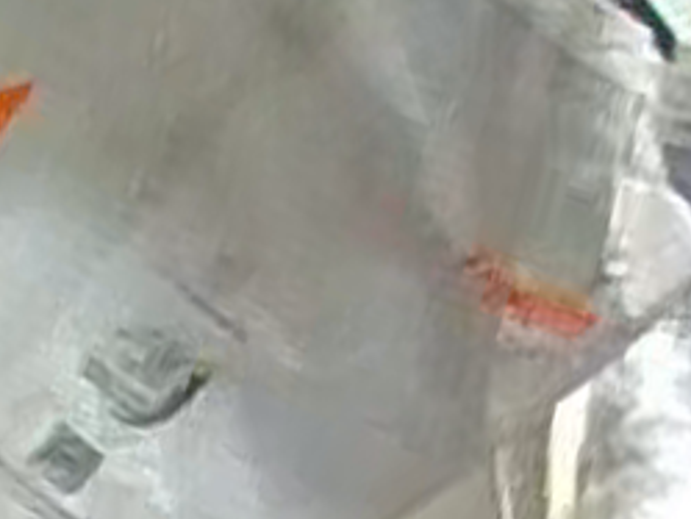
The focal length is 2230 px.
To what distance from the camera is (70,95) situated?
0.623 metres

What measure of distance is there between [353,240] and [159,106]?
6.6 cm

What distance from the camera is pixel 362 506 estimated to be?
0.650m

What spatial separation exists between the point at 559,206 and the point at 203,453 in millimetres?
123

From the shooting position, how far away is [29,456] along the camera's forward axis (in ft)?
2.109

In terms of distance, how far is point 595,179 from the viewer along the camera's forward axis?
24.33 inches

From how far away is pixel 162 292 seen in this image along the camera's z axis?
0.632 m

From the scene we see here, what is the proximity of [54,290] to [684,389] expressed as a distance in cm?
57.0

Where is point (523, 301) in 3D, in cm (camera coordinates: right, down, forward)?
(5.0, 1.2, 63.7)

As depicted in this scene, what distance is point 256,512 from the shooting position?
64.6 centimetres

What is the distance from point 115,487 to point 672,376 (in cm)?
54.1

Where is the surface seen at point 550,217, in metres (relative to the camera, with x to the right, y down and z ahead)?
(0.056, -0.012, 0.623)

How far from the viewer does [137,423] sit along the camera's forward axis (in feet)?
2.096

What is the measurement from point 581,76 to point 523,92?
17 mm

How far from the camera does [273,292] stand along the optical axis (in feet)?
2.065

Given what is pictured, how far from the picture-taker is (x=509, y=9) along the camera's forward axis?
595mm

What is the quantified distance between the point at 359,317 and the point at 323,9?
0.088 m

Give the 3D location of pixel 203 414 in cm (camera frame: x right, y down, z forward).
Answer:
(-4.0, 4.5, 63.8)
